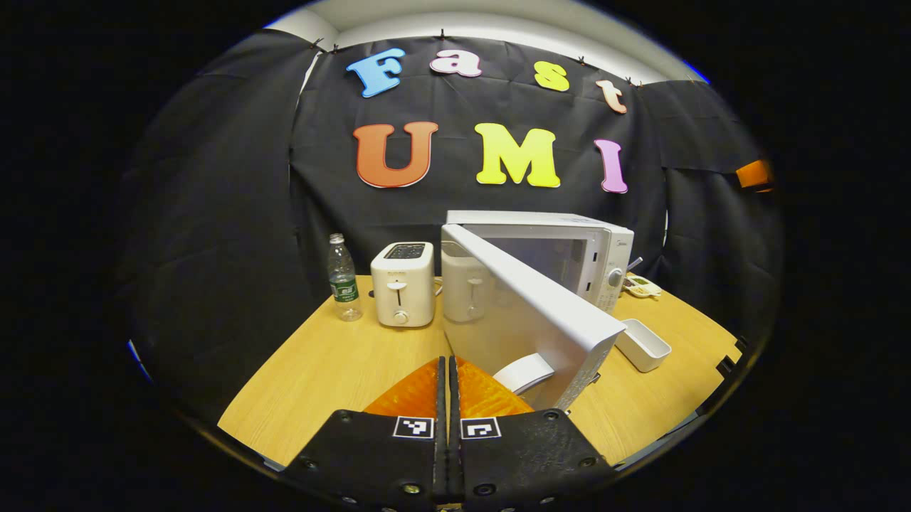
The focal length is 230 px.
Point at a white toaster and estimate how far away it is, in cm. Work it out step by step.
Pixel: (403, 262)
Edge pixels: (373, 285), (432, 283)
Size in the image = sqrt((432 - 373)**2 + (285 - 283)**2) = 59 px
Physical size ~ 11.4 cm
Depth = focal length * physical size / size in the image = 230 * 11.4 / 59 = 44.4 cm
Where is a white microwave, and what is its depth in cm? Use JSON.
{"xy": [571, 246], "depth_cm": 45.9}
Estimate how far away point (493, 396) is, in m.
0.090
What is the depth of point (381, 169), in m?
0.702
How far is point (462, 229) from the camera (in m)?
0.336
